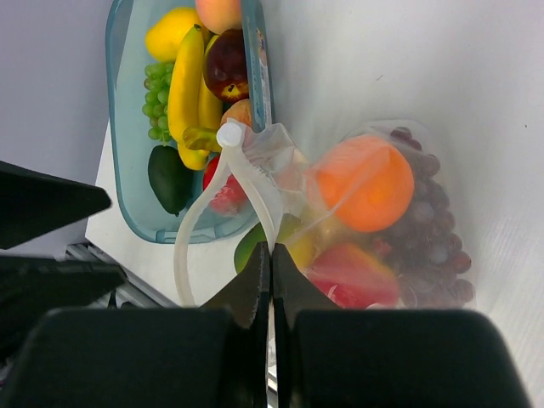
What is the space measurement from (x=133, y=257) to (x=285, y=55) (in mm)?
415

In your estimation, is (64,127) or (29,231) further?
(64,127)

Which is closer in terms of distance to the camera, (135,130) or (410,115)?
(410,115)

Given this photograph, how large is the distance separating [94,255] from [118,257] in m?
0.09

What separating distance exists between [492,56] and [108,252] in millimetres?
643

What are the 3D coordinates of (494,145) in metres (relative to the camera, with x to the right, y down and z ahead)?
(0.208, -0.059, 0.313)

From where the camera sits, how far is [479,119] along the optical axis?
31.9cm

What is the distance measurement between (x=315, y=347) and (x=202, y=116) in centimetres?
43.6

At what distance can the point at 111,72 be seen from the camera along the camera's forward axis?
0.48 m

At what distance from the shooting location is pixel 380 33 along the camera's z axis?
36.5 cm

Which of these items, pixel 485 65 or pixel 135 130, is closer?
pixel 485 65

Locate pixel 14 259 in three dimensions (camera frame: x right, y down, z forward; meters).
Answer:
(-0.103, 0.021, 0.131)

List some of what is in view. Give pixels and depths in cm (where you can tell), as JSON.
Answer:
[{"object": "dark green fruit", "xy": [167, 178], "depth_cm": 46.6}, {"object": "zipper strip", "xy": [253, 182]}, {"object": "bag", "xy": [425, 137], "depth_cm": 34.4}]

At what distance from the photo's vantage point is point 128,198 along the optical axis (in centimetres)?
47.3

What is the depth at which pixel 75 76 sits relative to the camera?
584 millimetres

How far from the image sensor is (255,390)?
0.222ft

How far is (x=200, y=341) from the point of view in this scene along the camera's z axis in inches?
1.28

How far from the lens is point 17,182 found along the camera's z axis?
0.18 meters
